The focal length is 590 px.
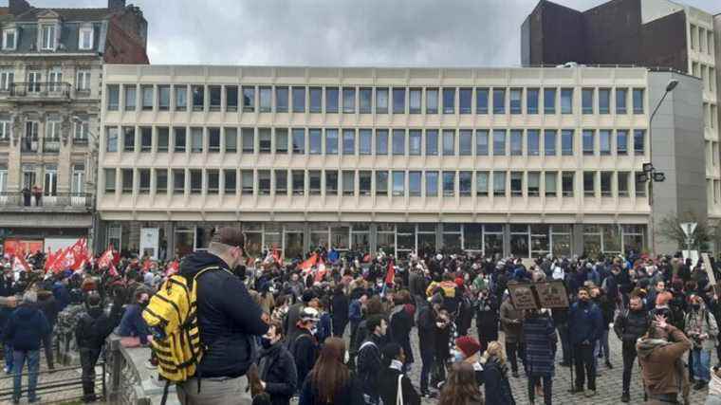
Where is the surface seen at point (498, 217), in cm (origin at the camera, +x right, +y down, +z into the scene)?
(988, 109, 4219)

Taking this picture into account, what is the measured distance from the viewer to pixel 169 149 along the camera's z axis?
42.4m

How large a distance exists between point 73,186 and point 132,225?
480 centimetres

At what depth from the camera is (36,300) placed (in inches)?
464

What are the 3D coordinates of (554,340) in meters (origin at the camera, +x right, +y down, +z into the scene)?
(3.14, 2.24, 9.54)

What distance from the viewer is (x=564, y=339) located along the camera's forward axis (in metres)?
11.3

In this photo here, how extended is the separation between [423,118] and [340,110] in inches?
240

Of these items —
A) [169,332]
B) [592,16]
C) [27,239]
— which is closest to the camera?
[169,332]

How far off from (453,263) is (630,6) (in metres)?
40.6

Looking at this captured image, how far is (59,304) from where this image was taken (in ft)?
45.3

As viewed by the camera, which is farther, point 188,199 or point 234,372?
point 188,199

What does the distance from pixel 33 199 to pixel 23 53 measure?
34.5 ft

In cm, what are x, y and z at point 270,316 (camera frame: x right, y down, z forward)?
(-119, 151, 783)

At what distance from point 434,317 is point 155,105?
37.2 metres

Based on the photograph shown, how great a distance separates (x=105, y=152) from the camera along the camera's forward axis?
1654 inches

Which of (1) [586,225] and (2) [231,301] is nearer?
(2) [231,301]

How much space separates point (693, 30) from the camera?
160 feet

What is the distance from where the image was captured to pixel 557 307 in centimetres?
962

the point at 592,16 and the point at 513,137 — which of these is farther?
the point at 592,16

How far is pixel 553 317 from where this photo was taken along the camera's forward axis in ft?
36.5

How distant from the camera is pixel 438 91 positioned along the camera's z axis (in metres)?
43.1

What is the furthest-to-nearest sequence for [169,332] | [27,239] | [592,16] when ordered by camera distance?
[592,16] > [27,239] > [169,332]

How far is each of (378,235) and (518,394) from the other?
1265 inches
